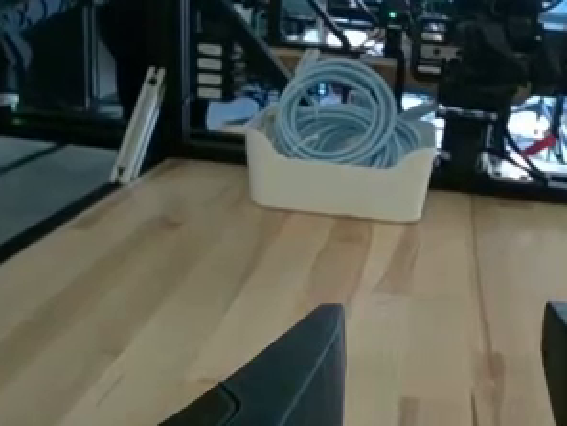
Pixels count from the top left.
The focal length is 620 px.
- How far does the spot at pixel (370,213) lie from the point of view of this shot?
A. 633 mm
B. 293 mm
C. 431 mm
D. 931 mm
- A.
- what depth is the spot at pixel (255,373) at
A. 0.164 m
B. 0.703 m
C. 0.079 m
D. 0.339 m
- C.
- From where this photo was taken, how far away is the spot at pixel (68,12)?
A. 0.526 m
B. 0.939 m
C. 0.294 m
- B.
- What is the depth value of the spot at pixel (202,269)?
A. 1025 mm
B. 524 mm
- B.
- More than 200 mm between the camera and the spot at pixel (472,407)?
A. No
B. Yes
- B.
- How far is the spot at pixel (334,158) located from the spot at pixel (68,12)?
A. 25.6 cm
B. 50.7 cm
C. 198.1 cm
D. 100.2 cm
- B.
